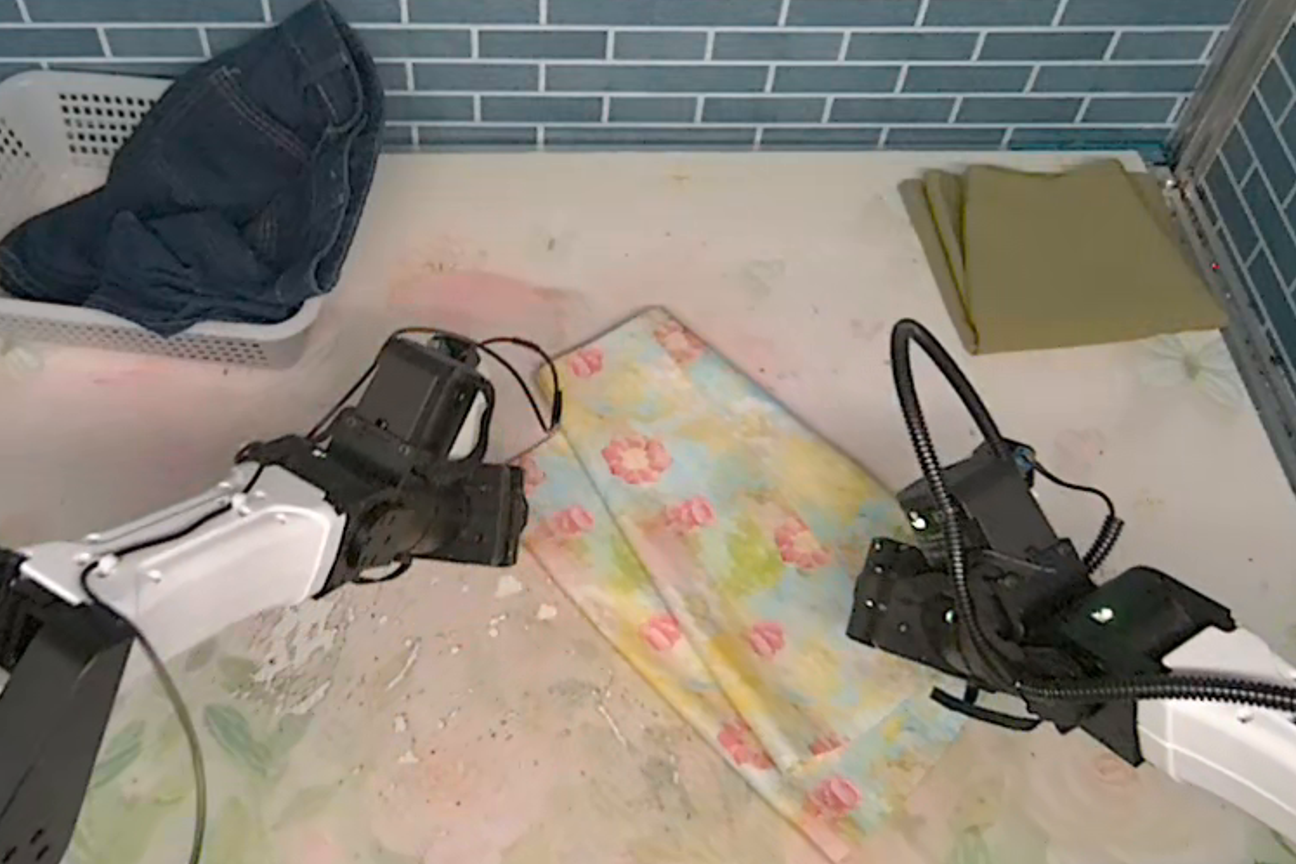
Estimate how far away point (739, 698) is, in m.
0.88
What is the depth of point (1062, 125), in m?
1.27
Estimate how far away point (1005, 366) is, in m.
1.09
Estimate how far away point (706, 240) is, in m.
1.18
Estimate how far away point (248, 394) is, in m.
1.06
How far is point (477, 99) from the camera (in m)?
1.24
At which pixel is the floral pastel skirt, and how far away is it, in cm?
(745, 543), 96.1 cm
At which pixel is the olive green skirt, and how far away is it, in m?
(1093, 252), 1.132 m
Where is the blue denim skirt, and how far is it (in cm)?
(248, 181), 116.5 cm
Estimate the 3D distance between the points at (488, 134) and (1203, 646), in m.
0.83
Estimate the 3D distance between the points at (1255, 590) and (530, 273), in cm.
62.8
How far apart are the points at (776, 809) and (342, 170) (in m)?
0.58
